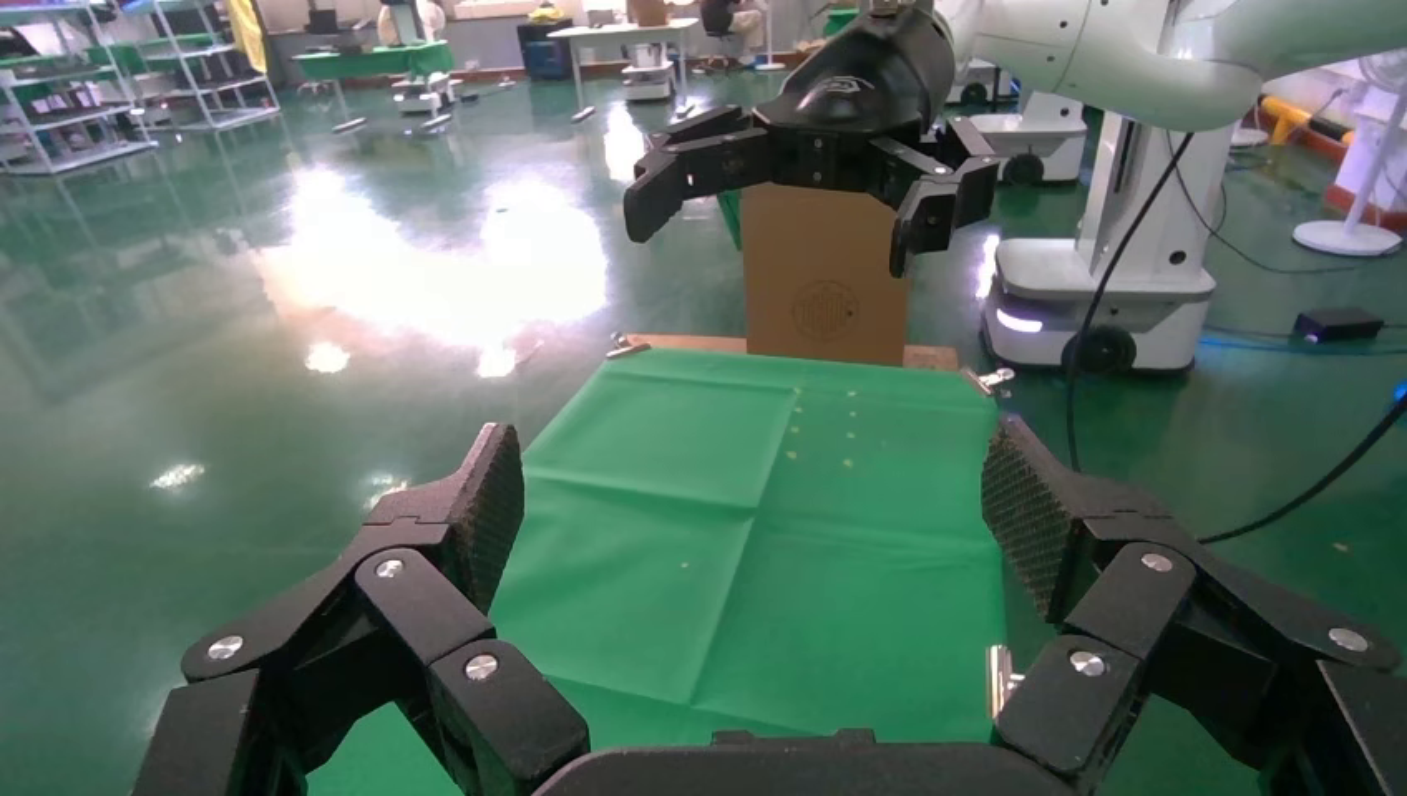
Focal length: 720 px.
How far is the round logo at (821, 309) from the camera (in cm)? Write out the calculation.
Physical size ≈ 15.1 cm
Edge pixels: (793, 302), (855, 318)
Size in the image = √((855 - 793)² + (318 - 302)²) = 64 px
Depth = focal length × physical size / size in the image = 720 × 15.1 / 64 = 169.9 cm
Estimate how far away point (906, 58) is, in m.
0.323
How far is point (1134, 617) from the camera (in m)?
0.093
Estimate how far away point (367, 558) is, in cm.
11.2
